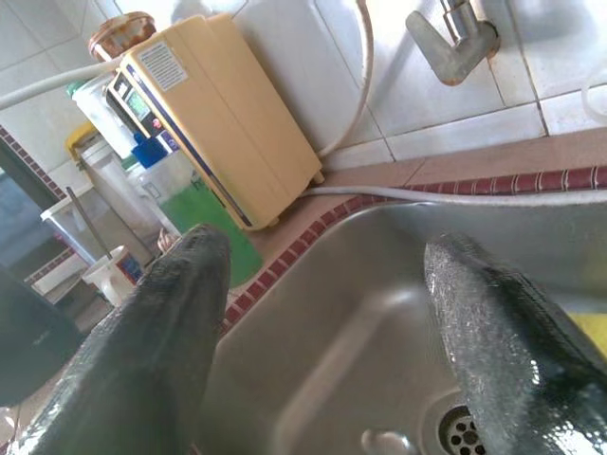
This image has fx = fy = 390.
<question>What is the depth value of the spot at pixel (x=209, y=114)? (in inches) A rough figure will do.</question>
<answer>19 in.</answer>
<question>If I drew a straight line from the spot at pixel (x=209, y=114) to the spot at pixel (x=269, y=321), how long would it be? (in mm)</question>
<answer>268 mm.</answer>
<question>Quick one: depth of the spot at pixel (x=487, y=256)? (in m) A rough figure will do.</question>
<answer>0.08 m.</answer>
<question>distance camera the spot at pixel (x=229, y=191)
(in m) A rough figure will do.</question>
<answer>0.49 m.</answer>
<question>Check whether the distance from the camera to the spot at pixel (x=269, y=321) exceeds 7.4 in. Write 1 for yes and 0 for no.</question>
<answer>1</answer>
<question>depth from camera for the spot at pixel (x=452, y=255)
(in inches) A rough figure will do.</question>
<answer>3 in.</answer>
